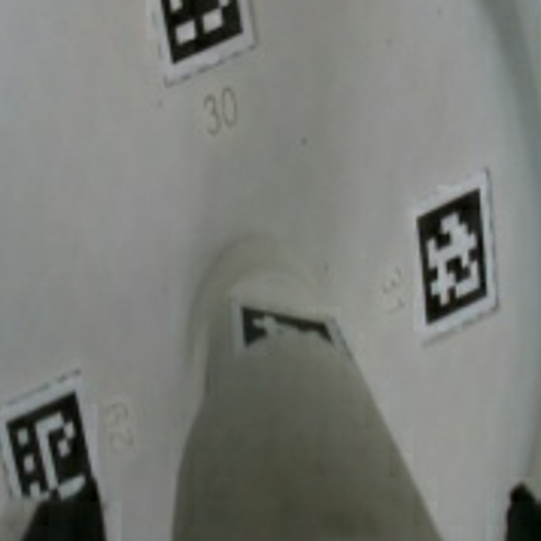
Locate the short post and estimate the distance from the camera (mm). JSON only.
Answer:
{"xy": [278, 475], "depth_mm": 61}

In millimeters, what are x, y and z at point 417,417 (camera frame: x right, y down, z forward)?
(48, 27, 156)

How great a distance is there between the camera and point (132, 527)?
5.84 inches

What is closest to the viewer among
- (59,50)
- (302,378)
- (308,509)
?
(308,509)

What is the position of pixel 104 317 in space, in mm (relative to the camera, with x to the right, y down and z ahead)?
(-48, 8, 138)

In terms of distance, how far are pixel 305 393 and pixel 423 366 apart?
9.0 cm

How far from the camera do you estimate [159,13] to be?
129mm

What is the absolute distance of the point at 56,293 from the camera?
0.14m

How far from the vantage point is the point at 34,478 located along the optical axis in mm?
142

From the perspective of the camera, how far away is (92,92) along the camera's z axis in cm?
13.0

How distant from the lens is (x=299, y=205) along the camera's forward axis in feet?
0.46

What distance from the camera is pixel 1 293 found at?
13.4cm

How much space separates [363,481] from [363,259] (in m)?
0.09

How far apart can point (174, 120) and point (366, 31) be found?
0.06 metres

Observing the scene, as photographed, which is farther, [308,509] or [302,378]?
[302,378]

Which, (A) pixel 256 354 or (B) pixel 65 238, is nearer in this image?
(A) pixel 256 354

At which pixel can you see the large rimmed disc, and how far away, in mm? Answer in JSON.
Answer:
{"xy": [50, 186], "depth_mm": 132}

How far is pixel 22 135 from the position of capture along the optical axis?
5.07 inches

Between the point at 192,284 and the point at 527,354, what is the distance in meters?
0.11
